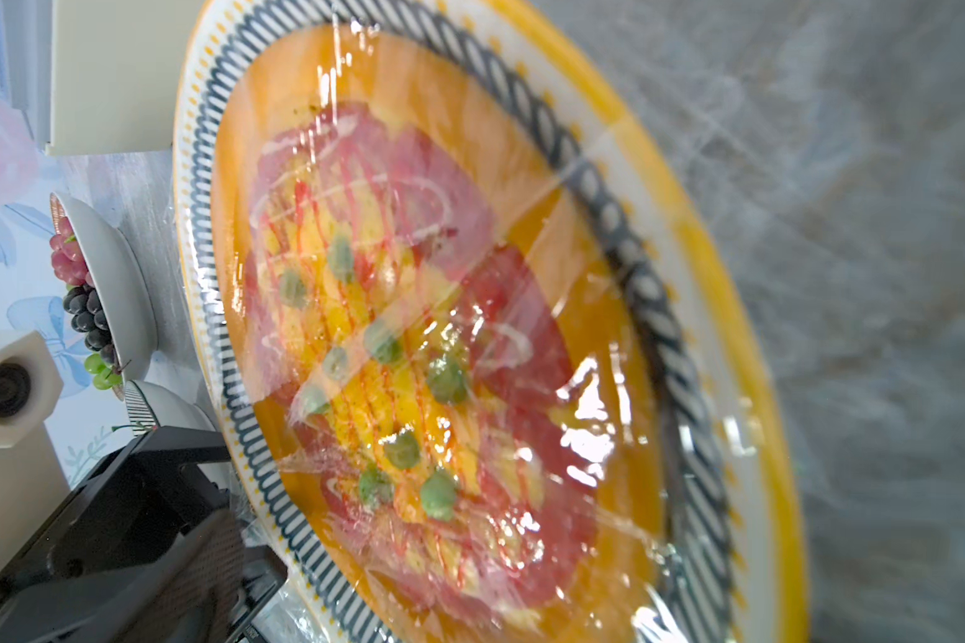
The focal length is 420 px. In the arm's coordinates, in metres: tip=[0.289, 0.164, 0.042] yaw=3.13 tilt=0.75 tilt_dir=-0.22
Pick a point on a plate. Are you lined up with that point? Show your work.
Plate: at (724, 609)
Where the gripper would land if lowered vertically: (478, 507)
Offset right in the picture ≈ 0.050 m
Offset up in the picture ≈ 0.013 m (measured in the arm's xy plane; from this camera angle, the point appears below the landing spot)
Picture right, in the arm's axes = (cos(yaw), sin(yaw)) = (cos(3.13), sin(3.13)) = (-1.000, 0.012)
Picture up, in the arm's axes = (-sin(yaw), cos(yaw)) = (-0.012, -1.000)
Move = offset right × picture right + offset up × picture up = 0.050 × (-1.000, 0.012) + 0.013 × (-0.012, -1.000) = (-0.050, -0.012) m
New position = tip + move = (0.289, 0.164) + (-0.050, -0.012) = (0.239, 0.152) m
Distance to move = √((-0.050)² + (-0.012)²) = 0.051 m
Lined up (within 0.02 m)? 0.051 ≥ 0.02, so no
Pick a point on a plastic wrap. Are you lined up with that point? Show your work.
Plastic wrap: at (451, 265)
Where the gripper would land if lowered vertically: (478, 507)
Offset right in the picture ≈ -0.010 m
Offset up in the picture ≈ 0.056 m
Picture right, in the arm's axes = (cos(yaw), sin(yaw)) = (cos(3.13), sin(3.13)) = (-1.000, 0.012)
Picture up, in the arm's axes = (-sin(yaw), cos(yaw)) = (-0.012, -1.000)
Move = offset right × picture right + offset up × picture up = -0.010 × (-1.000, 0.012) + 0.056 × (-0.012, -1.000) = (0.009, -0.056) m
New position = tip + move = (0.289, 0.164) + (0.009, -0.056) = (0.298, 0.108) m
Distance to move = √(0.009² + (-0.056)²) = 0.057 m
Lined up (within 0.02 m)? 0.057 ≥ 0.02, so no
